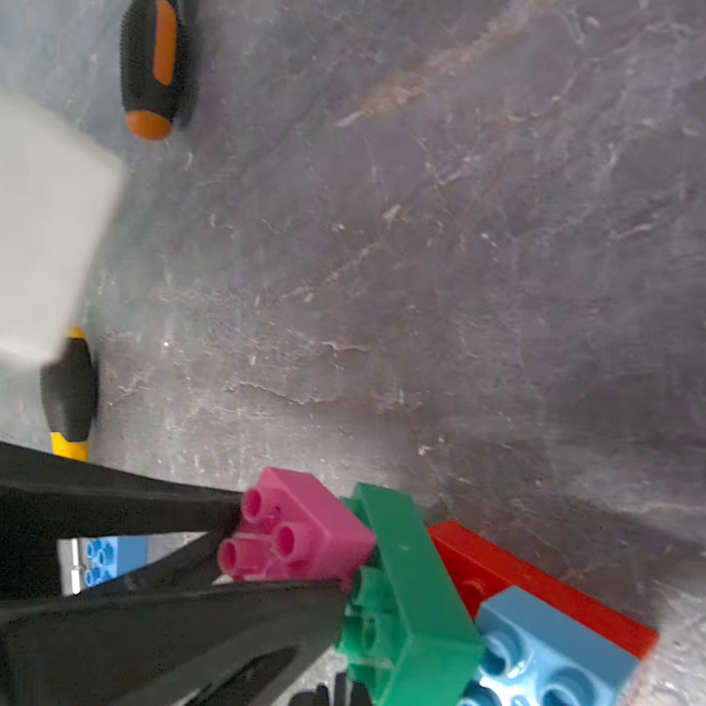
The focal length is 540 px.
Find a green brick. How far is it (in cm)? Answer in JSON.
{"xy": [409, 642], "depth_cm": 11.7}
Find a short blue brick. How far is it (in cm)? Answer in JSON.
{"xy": [548, 692], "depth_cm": 11.9}
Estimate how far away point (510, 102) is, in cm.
16.0
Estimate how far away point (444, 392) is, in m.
0.178
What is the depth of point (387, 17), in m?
0.191
